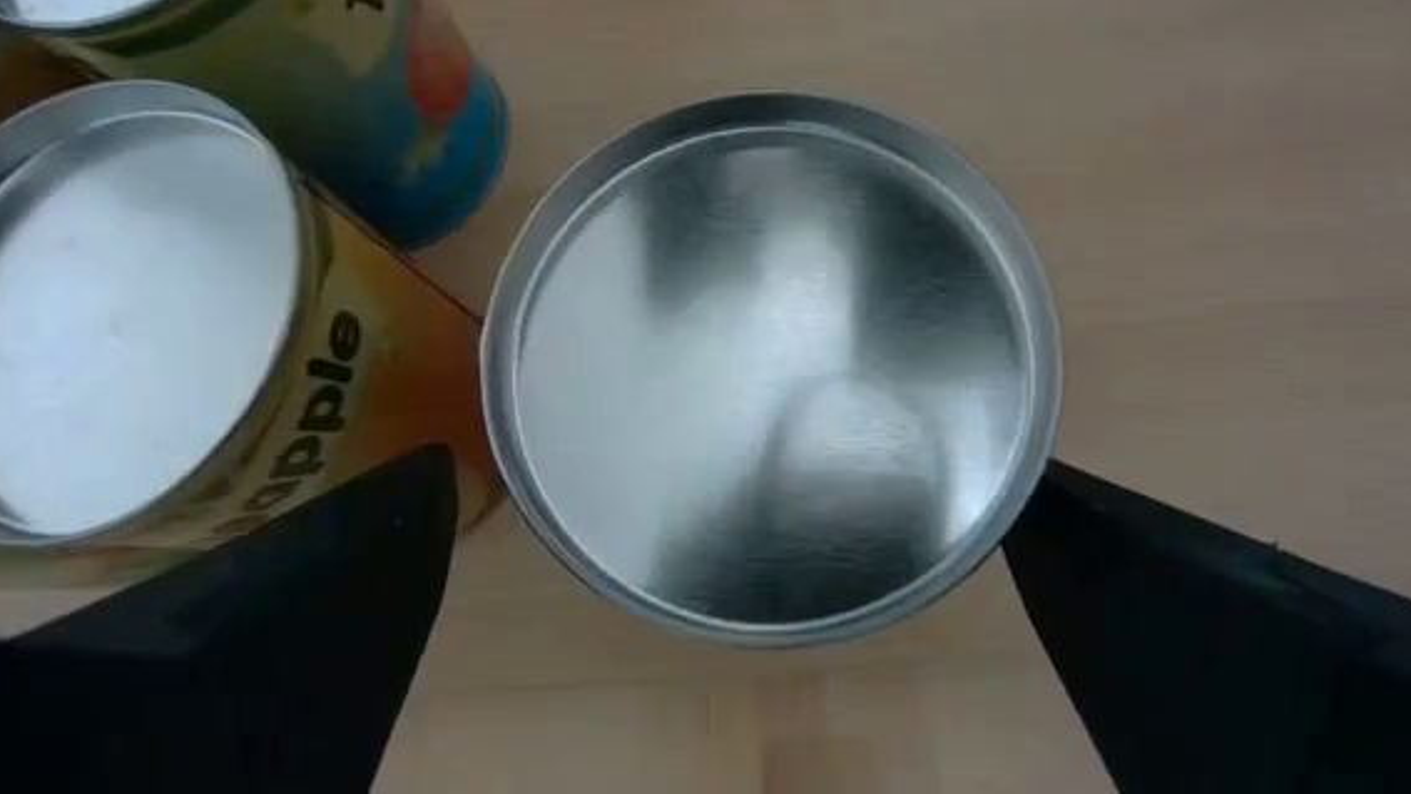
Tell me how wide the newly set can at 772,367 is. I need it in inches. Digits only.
2.7
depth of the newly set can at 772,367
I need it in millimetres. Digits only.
98
